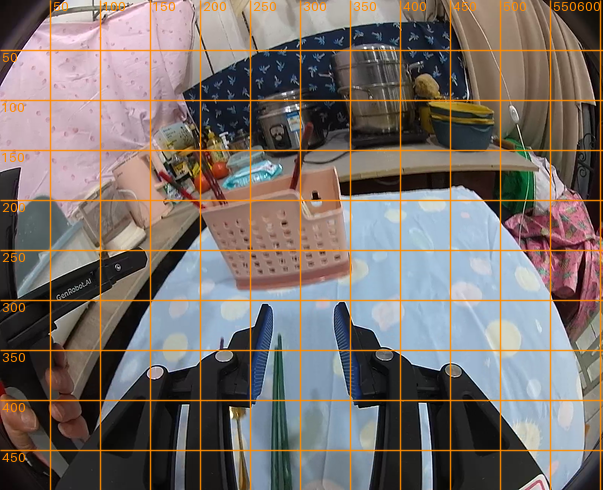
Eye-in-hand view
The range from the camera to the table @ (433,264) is 304 millimeters.
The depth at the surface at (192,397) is 54 millimeters.
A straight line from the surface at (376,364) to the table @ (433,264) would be 285 millimeters long.
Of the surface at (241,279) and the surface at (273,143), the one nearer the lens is the surface at (241,279).
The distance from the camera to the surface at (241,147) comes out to 1006 millimeters.
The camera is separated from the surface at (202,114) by 1048 millimeters.
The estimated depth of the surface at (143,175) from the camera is 581 millimeters.
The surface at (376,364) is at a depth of 72 millimeters.
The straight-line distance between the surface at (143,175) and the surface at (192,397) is 763 millimeters.
